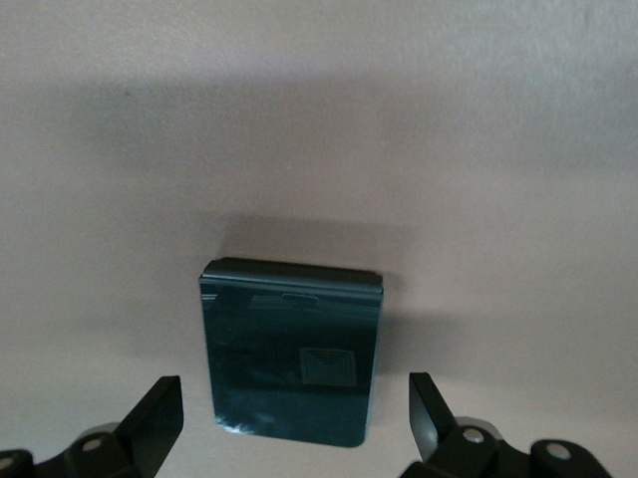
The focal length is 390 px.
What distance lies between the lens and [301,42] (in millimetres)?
125

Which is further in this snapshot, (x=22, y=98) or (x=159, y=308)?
(x=159, y=308)

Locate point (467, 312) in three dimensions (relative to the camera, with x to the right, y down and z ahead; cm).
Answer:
(5.8, 2.9, 15.5)

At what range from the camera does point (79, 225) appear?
0.162 metres

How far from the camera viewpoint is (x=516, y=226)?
0.455 feet

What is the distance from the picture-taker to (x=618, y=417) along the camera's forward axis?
165 mm

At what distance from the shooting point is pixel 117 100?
0.140 meters

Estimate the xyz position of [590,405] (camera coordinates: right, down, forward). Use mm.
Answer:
(116, 71, 164)

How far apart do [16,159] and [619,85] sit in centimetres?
21.9

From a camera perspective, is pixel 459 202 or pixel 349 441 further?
pixel 349 441

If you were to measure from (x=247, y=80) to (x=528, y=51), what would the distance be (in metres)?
0.090

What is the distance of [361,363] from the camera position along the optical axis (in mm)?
151

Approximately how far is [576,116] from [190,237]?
0.476 ft

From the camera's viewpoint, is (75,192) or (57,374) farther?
(57,374)

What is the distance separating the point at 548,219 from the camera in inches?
5.37

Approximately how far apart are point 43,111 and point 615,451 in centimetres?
27.9

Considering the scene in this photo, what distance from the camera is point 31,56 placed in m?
0.138

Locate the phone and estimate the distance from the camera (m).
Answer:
[293, 348], 0.152 m
